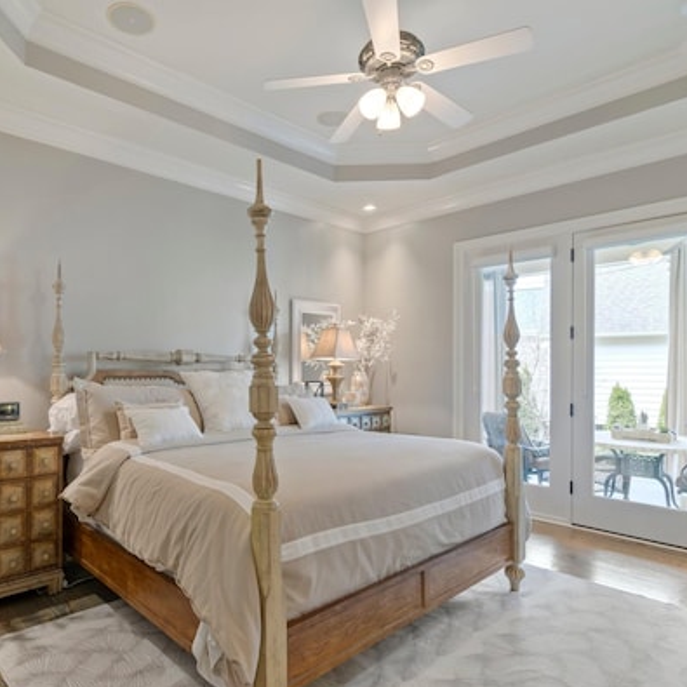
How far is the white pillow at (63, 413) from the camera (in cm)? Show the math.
Edges: (63, 395), (63, 434)
Physical span ≈ 24.4 cm
Apparent span = 434 - 395 = 39 px
Focal length ≈ 500 px
Depth = focal length × physical span / apparent span = 500 × 24.4 / 39 = 312.8 cm
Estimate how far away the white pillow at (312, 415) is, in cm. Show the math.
Edges: (286, 398), (338, 424)
Physical span ≈ 43.5 cm
Apparent span = √((338 - 286)² + (424 - 398)²) = 58 px
Depth = focal length × physical span / apparent span = 500 × 43.5 / 58 = 375.0 cm
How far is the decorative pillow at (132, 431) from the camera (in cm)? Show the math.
Edges: (117, 407), (179, 405)
Physical span ≈ 36.8 cm
Apparent span = √((179 - 117)² + (407 - 405)²) = 62 px
Depth = focal length × physical span / apparent span = 500 × 36.8 / 62 = 296.8 cm
